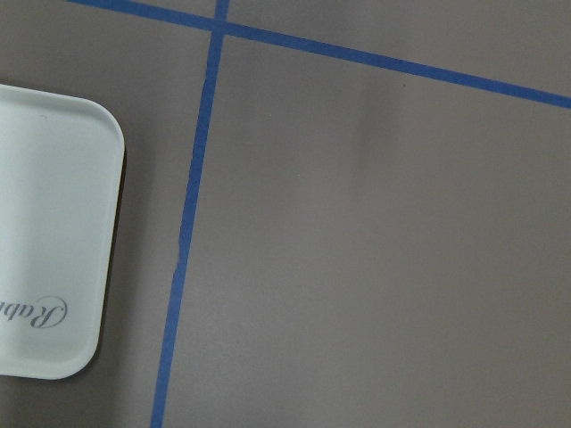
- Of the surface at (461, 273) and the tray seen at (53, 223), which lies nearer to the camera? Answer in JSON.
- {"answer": "tray seen at (53, 223)"}
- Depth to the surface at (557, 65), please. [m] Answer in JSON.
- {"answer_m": 0.370}
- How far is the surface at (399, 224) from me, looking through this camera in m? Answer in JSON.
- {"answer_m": 0.362}
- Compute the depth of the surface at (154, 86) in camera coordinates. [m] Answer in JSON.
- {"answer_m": 0.328}
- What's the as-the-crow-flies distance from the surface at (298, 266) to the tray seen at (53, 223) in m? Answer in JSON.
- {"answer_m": 0.199}
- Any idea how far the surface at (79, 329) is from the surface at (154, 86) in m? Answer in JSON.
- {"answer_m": 0.204}
